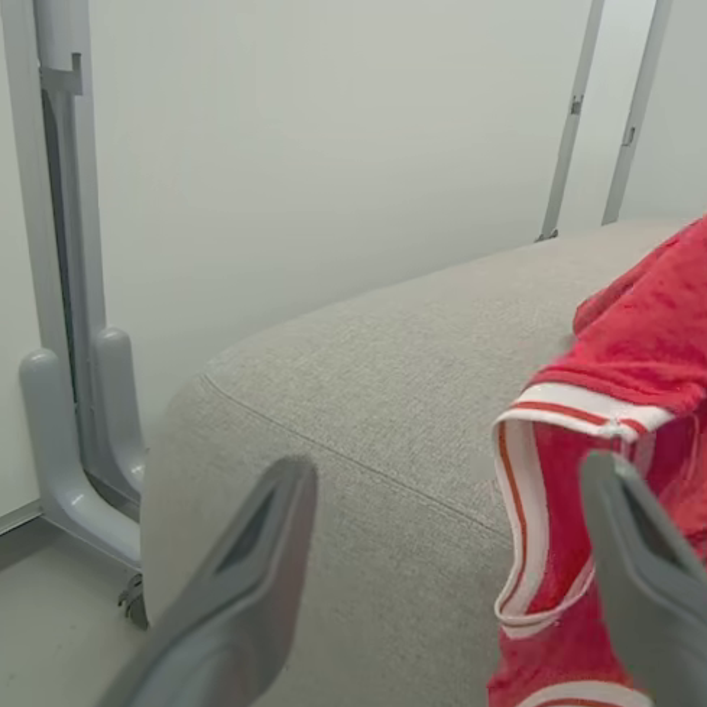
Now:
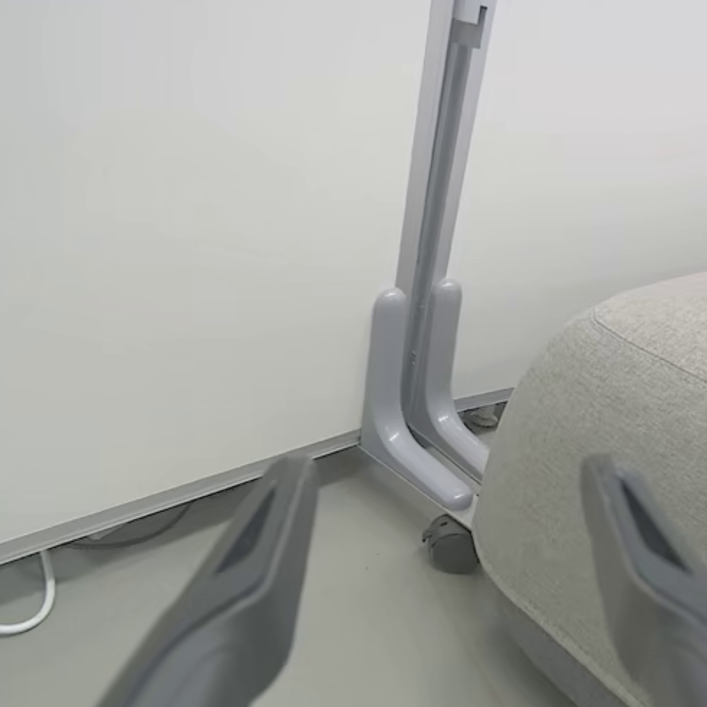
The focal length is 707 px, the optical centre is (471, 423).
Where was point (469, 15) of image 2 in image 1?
[60, 62]
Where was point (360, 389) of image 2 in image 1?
[28, 457]
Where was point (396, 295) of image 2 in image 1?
[46, 356]
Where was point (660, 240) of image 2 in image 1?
[351, 254]
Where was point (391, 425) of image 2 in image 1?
[71, 489]
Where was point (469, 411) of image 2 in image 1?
hidden
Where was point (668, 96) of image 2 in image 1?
[321, 117]
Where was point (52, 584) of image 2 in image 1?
out of view
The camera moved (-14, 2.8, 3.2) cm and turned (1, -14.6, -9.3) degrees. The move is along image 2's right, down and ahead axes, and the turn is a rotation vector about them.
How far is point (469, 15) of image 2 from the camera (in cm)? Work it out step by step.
Same point in image 1: (60, 62)
Lens distortion: too large to triangulate
Depth by eye ~ 62.9 cm
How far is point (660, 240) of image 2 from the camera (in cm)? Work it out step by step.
Same point in image 1: (351, 254)
Lens distortion: small
With the camera's turn undone = (351, 254) rotated by (-1, 14.6, 9.3) degrees = (559, 266)
Parallax in x = 559 - 660 = -101 px
Pixels from centre = 559 - 471 = 88 px
Depth = (focal length * move right - pixels from centre * move ahead) / parallax = (707 * (-14) - 88 * 3.2) / (-101) = (-9898 - 281.6) / (-101) = -10179.6 / (-101) = 100.8 cm
